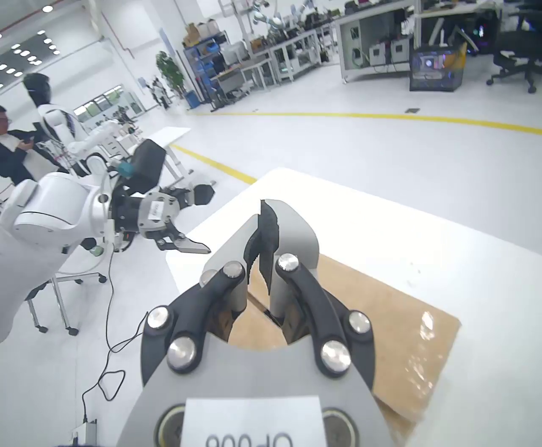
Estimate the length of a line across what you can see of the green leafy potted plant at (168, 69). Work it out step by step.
True size ≈ 120.2 cm
Endpoints: (157, 53), (184, 92)
Size in the image = √((184 − 157)² + (92 − 53)²) = 47 px
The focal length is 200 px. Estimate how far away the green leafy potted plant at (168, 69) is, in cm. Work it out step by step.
Depth = focal length × true size / size in the image = 200 × 120.2 / 47 = 511.5 cm
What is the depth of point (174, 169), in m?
2.914
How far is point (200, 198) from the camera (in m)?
0.381
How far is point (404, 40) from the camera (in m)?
2.285
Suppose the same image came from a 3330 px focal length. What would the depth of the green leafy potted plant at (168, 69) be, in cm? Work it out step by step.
Depth = focal length × true size / size in the image = 3330 × 120.2 / 47 = 8516.3 cm
